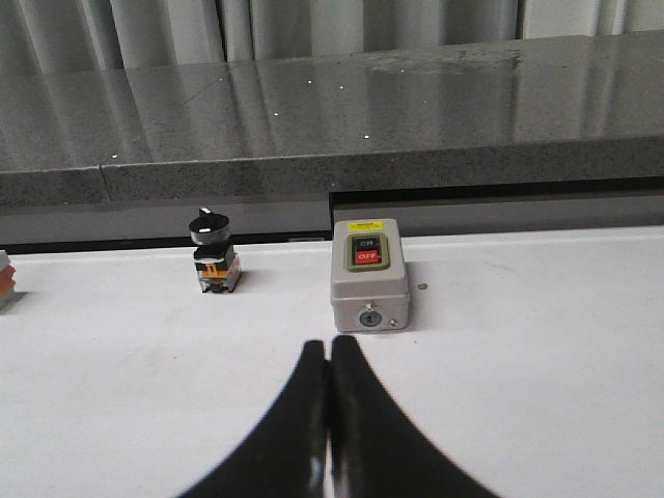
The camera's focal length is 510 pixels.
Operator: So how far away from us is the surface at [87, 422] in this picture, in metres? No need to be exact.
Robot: 0.34 metres.
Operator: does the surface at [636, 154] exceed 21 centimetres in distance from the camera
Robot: Yes.
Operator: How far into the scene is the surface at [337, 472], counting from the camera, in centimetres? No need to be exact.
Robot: 9 centimetres.
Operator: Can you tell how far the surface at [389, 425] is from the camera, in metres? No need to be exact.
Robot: 0.08 metres.
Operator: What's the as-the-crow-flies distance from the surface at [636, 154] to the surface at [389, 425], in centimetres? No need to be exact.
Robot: 47 centimetres.
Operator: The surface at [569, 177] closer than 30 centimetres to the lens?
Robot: No.
